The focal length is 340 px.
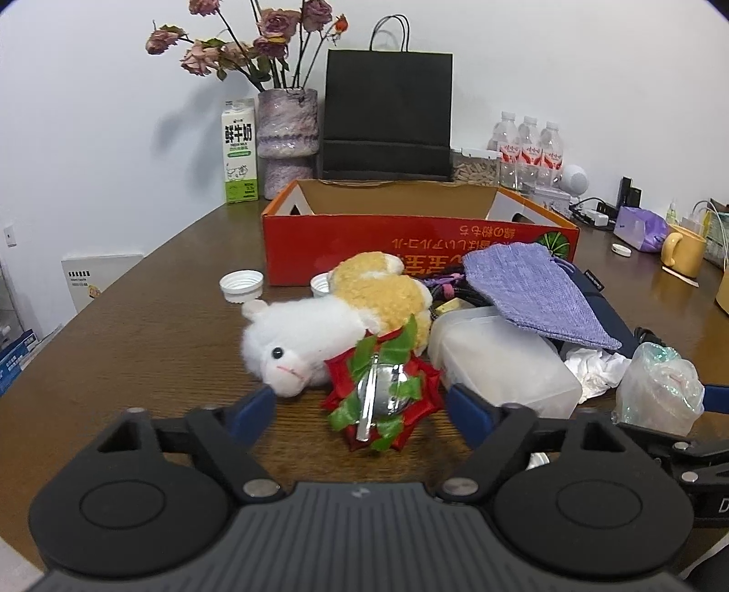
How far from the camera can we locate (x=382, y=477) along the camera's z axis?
15.3 cm

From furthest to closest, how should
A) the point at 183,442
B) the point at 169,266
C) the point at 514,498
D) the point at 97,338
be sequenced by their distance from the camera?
the point at 169,266 → the point at 97,338 → the point at 183,442 → the point at 514,498

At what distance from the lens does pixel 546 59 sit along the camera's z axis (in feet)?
1.932

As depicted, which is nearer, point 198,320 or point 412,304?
point 412,304

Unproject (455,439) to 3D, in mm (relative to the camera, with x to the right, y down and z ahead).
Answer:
(52, 75, 173)

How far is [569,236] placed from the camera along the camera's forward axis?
31.4 cm

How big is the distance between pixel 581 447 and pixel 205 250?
1.526ft

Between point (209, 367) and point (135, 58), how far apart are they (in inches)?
37.80

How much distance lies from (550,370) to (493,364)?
0.034 meters

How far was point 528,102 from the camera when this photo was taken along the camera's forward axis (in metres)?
0.654

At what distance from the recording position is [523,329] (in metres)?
0.193

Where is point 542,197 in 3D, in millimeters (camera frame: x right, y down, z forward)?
(396, -234, 645)

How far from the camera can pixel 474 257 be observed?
0.298 meters

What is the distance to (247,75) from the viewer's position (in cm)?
54.3

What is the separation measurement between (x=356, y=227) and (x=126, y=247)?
3.035 feet

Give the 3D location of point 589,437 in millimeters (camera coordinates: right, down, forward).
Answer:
(67, 39, 78)

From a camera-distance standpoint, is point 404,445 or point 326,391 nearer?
point 404,445

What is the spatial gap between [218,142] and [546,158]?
802 millimetres

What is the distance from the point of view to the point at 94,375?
0.657 ft

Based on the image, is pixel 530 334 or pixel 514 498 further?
pixel 530 334

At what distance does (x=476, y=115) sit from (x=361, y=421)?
781 mm

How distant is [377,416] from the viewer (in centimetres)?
15.9

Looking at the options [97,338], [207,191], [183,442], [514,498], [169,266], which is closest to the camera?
[514,498]
